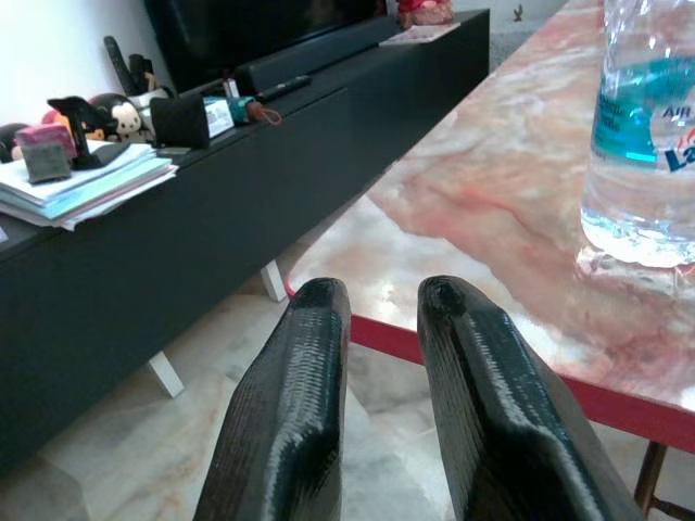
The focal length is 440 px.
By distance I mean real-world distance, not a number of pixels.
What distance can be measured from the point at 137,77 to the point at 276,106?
0.387 m

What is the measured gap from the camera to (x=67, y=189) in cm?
70.2

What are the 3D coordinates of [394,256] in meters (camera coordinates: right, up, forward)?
(0.021, 0.000, 0.214)

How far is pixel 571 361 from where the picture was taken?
0.491ft

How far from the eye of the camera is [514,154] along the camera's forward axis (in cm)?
28.3

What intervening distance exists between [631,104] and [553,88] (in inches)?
10.10

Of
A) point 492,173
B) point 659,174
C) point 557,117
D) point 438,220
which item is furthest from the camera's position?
point 557,117

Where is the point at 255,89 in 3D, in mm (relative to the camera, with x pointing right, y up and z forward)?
(-259, 448, 1185)

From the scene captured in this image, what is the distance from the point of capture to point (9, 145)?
0.919 meters

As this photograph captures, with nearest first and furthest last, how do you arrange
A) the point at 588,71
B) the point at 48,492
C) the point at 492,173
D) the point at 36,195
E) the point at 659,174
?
1. the point at 659,174
2. the point at 492,173
3. the point at 588,71
4. the point at 36,195
5. the point at 48,492

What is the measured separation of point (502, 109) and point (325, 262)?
226mm

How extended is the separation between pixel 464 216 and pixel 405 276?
2.20 inches

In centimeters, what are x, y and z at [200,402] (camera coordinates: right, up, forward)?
(-38.1, -36.6, 110.4)

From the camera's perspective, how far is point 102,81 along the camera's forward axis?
1104 millimetres

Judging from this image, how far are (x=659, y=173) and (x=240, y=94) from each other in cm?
121.0

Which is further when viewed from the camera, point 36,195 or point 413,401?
point 413,401

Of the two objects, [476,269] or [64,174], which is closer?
[476,269]

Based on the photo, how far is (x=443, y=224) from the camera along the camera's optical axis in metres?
0.230

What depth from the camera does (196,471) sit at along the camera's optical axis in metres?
0.941

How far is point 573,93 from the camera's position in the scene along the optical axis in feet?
1.172

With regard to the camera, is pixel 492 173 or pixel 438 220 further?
pixel 492 173

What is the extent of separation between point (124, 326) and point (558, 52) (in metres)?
0.834

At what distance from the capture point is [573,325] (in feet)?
0.535
